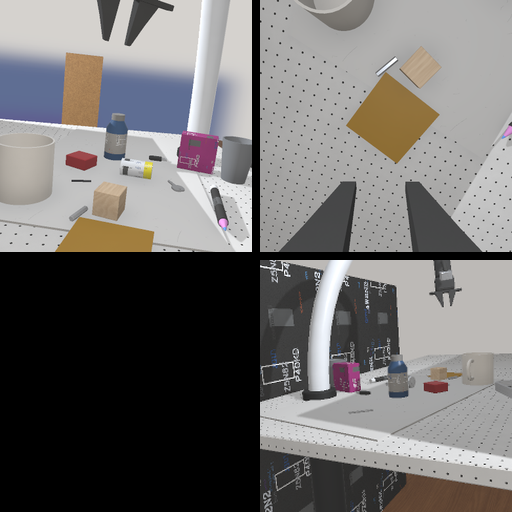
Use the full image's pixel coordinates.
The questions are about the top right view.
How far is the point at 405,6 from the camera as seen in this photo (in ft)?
0.893

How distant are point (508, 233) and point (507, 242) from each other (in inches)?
0.72

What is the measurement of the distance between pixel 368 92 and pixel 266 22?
17.8cm

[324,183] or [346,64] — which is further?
[324,183]

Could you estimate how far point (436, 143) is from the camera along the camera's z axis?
12.61 inches

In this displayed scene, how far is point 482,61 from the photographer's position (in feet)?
0.936

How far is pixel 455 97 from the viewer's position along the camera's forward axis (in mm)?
299

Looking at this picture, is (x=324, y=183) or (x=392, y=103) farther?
(x=324, y=183)

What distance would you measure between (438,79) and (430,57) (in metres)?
0.049

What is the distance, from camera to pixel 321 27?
28.2 centimetres

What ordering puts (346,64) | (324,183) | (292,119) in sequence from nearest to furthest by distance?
(346,64) → (292,119) → (324,183)

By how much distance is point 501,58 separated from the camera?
11.16 inches

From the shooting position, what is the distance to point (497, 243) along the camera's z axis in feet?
1.183

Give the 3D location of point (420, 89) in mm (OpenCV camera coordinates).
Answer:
(51, -53, 298)

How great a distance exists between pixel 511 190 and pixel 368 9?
34.7cm

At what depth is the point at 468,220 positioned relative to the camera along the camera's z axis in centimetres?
35.1

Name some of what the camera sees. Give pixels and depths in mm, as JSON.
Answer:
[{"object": "tile", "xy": [392, 118], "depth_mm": 308}, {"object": "cube", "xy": [420, 67], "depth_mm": 255}]

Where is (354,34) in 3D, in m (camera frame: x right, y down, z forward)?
(-0.045, -0.129, 0.283)
